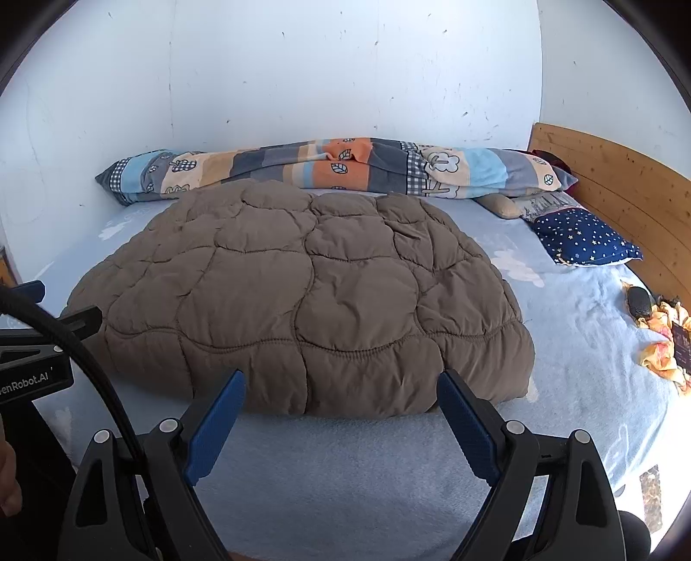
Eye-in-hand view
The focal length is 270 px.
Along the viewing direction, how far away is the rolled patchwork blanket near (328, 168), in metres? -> Close to 0.676 m.
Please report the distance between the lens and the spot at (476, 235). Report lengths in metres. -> Close to 0.506 m.
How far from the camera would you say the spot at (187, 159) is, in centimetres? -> 69.7 cm or so.
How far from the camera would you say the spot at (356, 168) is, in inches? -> Maybe 26.5 in.
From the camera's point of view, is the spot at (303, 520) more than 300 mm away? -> no
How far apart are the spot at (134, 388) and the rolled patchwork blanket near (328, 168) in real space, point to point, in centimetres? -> Approximately 67.8 cm.
